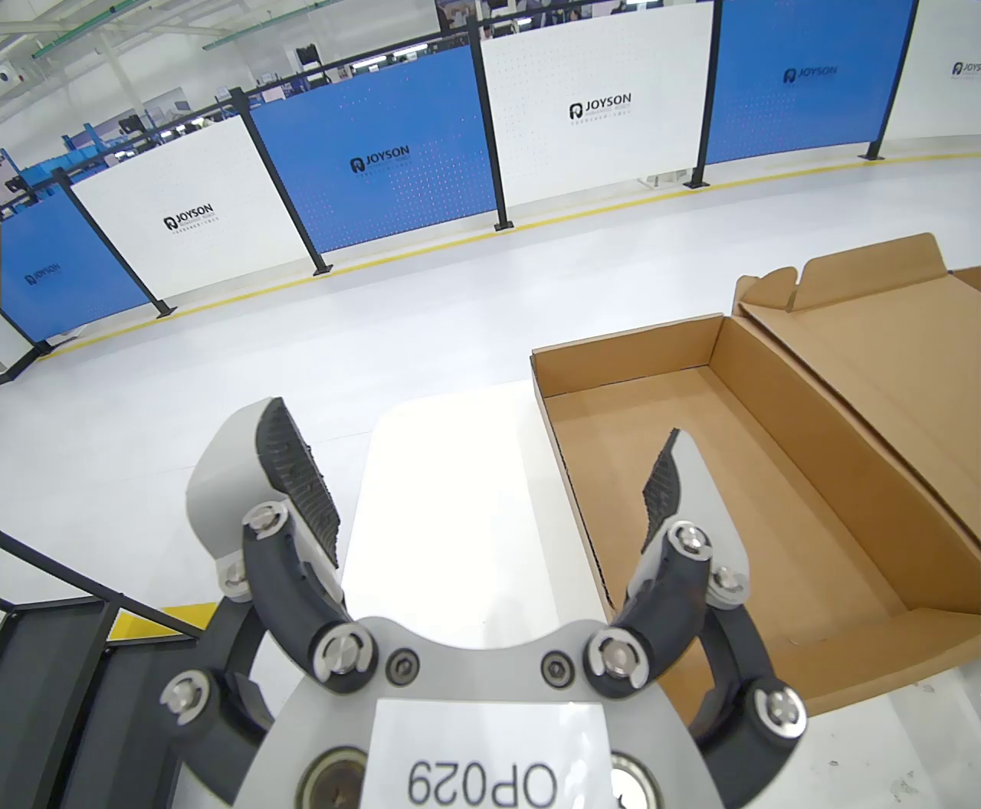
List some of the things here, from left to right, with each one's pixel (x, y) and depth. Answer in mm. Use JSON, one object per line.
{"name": "white partition panel", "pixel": [201, 208], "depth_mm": 2264}
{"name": "black metal post", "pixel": [238, 98], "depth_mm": 1920}
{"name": "blue partition panel", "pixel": [393, 149], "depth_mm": 2195}
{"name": "white partition panel", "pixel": [588, 103], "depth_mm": 2088}
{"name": "black metal post", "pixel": [697, 181], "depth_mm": 2457}
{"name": "open cardboard box", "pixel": [866, 582], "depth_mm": 237}

